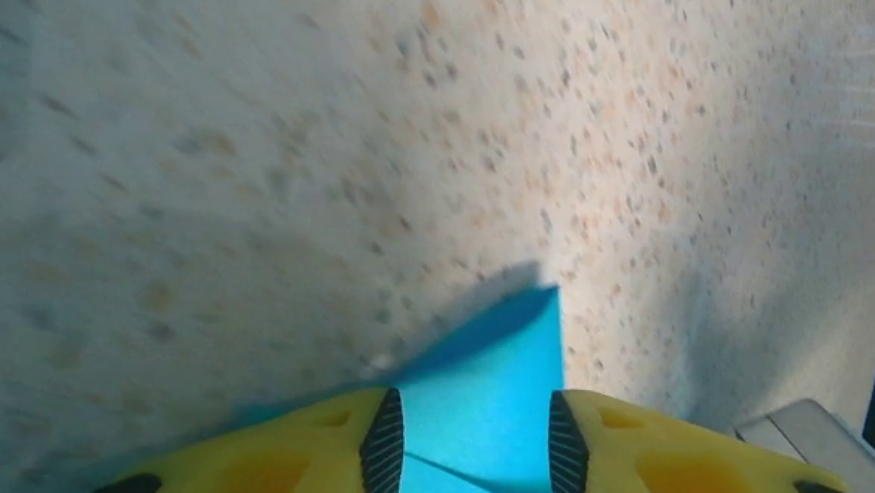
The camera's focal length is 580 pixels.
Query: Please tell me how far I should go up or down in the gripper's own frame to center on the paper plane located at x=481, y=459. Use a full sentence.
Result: It's 3 cm down.
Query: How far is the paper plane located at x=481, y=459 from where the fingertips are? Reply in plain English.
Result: Distance from the fingertips to the paper plane located at x=481, y=459: 3 cm.
